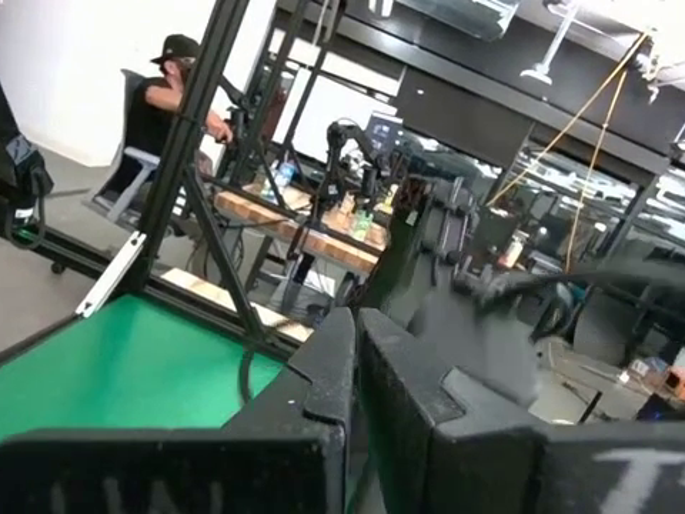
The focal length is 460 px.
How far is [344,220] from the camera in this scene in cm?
205.2

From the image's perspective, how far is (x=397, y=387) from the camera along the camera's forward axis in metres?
0.072

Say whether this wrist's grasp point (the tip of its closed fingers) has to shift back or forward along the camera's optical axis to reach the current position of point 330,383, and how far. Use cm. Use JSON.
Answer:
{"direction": "back", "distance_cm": 4.0}

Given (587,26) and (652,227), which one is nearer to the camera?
(587,26)

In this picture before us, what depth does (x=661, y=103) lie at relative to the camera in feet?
13.344

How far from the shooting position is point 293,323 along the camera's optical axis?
891mm

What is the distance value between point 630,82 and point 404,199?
4484 millimetres

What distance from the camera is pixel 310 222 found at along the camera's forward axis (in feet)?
5.828

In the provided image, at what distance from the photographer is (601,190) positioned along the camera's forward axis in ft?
13.749

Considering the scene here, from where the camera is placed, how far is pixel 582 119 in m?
4.072

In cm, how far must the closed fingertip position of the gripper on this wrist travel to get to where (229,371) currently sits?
58.9

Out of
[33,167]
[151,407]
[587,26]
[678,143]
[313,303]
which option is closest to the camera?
[151,407]

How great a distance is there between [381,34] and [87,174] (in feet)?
9.052

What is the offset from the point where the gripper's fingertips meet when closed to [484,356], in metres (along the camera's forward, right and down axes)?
(0.110, 0.061, 0.029)

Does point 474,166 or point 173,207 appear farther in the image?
point 474,166

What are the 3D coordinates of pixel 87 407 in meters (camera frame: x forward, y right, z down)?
(0.477, -0.269, 0.159)

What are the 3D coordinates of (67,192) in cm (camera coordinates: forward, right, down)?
(334.1, -204.2, -48.3)

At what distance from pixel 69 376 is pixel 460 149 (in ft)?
12.920

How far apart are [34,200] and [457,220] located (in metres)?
0.683

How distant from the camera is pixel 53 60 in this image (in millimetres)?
3712

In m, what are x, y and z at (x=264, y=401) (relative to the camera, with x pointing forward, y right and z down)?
(0.064, -0.011, 0.020)

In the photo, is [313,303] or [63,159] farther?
[63,159]

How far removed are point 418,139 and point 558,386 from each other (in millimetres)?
2321

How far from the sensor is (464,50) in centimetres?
389.4

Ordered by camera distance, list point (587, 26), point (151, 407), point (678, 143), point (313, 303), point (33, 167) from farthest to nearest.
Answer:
point (678, 143), point (587, 26), point (313, 303), point (33, 167), point (151, 407)

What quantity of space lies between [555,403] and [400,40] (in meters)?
3.097

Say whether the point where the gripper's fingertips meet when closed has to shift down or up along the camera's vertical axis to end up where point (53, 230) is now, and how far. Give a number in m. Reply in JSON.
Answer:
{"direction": "up", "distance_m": 0.064}
